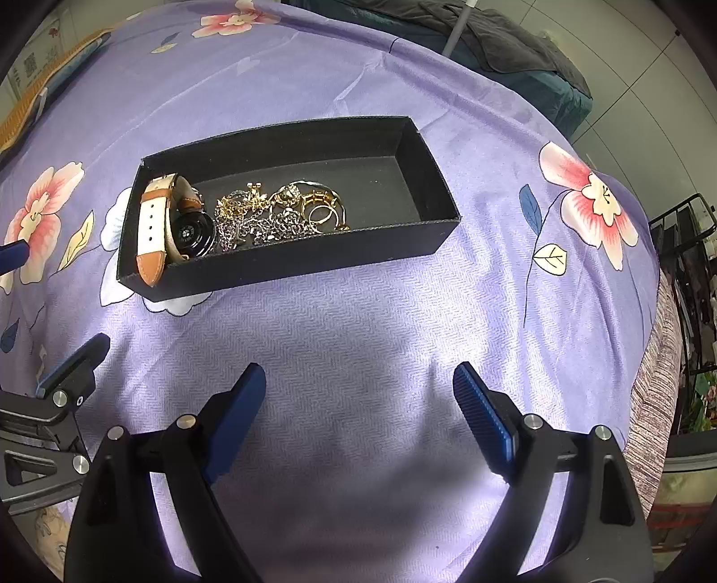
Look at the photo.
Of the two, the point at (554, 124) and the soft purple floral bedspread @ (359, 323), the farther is the point at (554, 124).
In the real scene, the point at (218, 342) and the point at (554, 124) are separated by 36.0 inches, point to point.
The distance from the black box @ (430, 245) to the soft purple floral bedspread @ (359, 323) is 2.6 inches.
